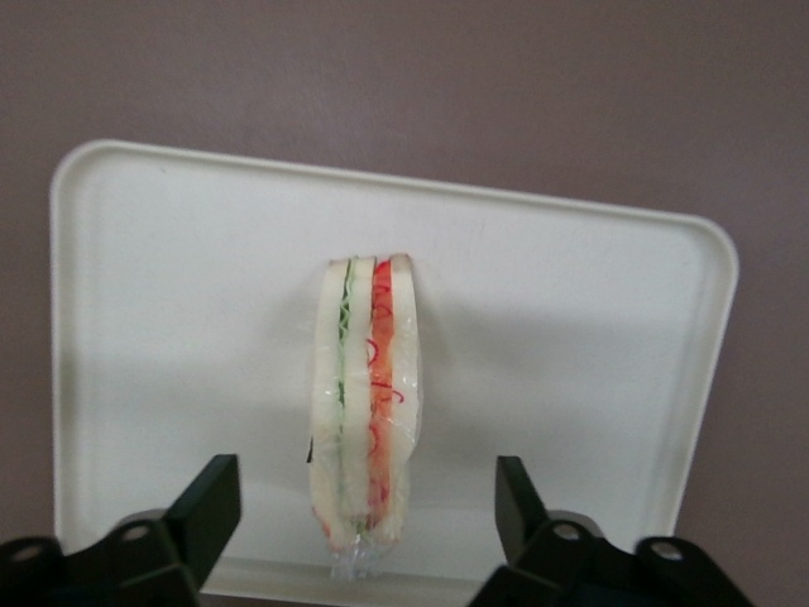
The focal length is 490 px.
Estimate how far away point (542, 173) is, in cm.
27.1
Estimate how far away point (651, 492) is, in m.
0.306
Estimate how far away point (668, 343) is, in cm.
28.8
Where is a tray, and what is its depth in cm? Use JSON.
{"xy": [571, 316], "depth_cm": 28.5}
